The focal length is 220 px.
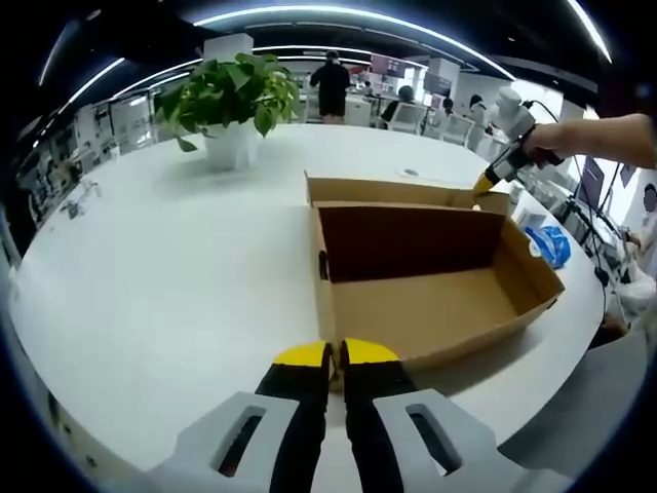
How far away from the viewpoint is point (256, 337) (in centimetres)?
19.3

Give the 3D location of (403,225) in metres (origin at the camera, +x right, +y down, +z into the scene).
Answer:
(0.075, -0.021, 0.232)

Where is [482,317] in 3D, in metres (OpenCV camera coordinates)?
(0.180, 0.090, 0.212)

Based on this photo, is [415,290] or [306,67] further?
[306,67]

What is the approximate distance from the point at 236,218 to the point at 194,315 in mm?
185

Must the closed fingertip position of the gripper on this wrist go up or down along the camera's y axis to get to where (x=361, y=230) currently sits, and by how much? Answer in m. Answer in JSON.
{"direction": "up", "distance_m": 0.065}

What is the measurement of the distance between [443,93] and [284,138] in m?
3.693

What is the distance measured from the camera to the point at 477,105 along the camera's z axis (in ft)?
8.153

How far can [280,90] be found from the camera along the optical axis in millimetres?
427

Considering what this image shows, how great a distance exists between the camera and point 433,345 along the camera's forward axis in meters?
0.187

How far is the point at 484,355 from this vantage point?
176 millimetres

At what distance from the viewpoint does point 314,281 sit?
252mm

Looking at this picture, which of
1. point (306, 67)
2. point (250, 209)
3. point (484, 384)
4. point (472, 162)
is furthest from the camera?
point (306, 67)

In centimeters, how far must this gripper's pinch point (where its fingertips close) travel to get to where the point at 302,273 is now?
14.4

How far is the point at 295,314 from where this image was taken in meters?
0.219

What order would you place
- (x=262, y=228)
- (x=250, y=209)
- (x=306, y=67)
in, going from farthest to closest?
(x=306, y=67), (x=250, y=209), (x=262, y=228)

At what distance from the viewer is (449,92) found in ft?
9.098

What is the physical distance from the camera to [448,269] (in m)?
0.272

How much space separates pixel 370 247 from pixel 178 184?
49.5 centimetres

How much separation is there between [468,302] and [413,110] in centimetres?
276.2

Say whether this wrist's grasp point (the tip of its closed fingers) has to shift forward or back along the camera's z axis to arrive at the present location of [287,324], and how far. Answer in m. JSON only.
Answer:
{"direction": "forward", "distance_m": 0.085}

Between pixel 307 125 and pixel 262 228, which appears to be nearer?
pixel 262 228

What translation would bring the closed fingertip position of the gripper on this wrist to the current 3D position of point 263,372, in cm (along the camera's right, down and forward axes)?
(-6.5, 6.7, 4.3)

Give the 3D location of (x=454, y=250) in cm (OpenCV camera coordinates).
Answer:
(16.1, 0.7, 26.7)

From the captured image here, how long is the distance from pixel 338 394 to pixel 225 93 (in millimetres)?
515

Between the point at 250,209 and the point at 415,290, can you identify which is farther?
the point at 250,209

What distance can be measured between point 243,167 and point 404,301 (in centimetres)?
48.7
